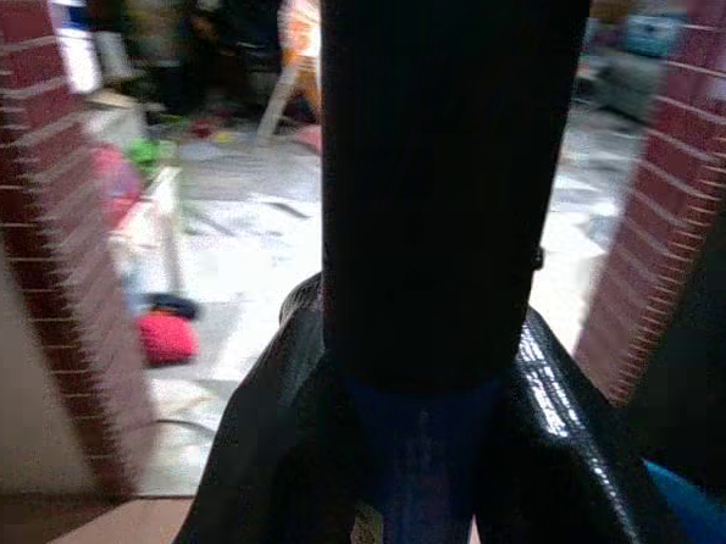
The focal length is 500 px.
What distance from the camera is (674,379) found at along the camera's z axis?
2.782 feet

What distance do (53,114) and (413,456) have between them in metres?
0.741

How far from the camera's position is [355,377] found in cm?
6.0

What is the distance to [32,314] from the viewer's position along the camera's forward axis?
695 millimetres

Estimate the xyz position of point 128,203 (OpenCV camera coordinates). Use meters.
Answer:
(-0.475, -0.141, 0.996)

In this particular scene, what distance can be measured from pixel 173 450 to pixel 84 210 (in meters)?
0.543

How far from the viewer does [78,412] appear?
31.72 inches

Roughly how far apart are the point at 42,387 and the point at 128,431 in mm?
173

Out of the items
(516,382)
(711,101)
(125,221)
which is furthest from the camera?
(125,221)

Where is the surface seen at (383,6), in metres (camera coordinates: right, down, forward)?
(0.002, -0.029, 0.054)

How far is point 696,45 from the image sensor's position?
694 millimetres

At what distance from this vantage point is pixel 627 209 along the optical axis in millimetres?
844

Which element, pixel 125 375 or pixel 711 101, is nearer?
pixel 711 101

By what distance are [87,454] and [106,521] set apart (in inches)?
5.29

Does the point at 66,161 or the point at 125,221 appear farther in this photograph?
the point at 125,221

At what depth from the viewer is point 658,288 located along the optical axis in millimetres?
770

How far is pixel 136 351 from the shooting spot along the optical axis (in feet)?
3.056

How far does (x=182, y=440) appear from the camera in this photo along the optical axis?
1.036 m

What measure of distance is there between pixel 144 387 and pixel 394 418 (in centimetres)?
103.2

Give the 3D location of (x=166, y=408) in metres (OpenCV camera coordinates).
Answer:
(-0.438, 0.303, 1.104)

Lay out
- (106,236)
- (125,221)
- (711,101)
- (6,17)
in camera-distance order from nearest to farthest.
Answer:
(6,17)
(711,101)
(106,236)
(125,221)

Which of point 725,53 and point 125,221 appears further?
point 125,221

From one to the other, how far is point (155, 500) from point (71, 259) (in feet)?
1.663
